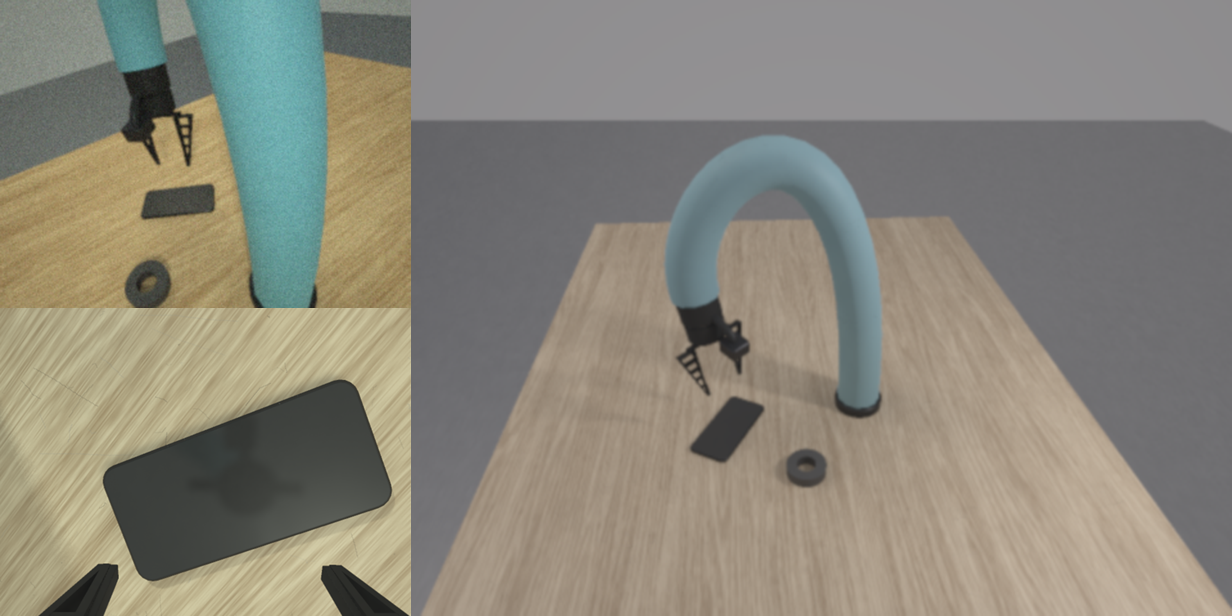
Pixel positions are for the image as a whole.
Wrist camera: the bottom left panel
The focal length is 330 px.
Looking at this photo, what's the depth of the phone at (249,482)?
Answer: 7.1in.
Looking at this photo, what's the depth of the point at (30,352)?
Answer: 7.7in.
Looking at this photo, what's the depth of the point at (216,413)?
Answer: 7.4in.
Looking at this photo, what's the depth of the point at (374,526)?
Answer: 7.3in.
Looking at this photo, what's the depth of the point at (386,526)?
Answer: 7.2in.
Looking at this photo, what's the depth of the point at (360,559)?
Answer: 7.3in.
